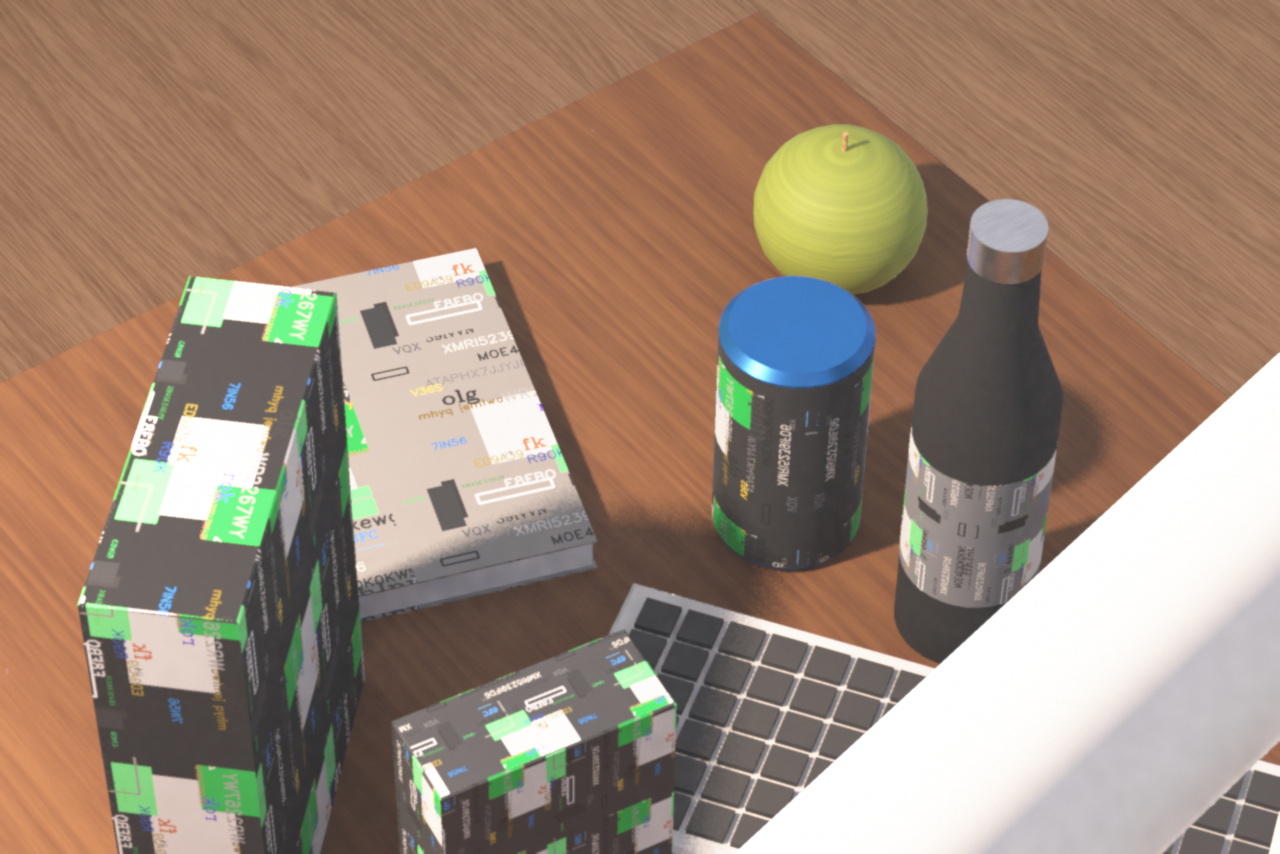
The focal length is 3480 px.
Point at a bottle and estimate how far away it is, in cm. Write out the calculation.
Position in the image: (980, 443)
Edges: (912, 424), (1057, 440)
Size in the image = sqrt((1057 - 912)^2 + (440 - 424)^2) = 146 px
Actual size: about 5.9 cm
Depth = focal length * actual size / size in the image = 3480 * 5.9 / 146 = 140.6 cm
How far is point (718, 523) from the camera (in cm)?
153.1
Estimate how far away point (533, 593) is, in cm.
151.6
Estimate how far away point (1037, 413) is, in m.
1.39
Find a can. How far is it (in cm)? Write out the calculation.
Position in the image: (791, 421)
Edges: (787, 568), (799, 276)
Size in the image = sqrt((799 - 787)^2 + (568 - 276)^2) = 292 px
Actual size: about 13.3 cm
Depth = focal length * actual size / size in the image = 3480 * 13.3 / 292 = 158.5 cm
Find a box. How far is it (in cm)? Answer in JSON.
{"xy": [230, 584], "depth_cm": 121.3}
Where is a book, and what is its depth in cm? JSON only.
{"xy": [447, 443], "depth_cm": 155.3}
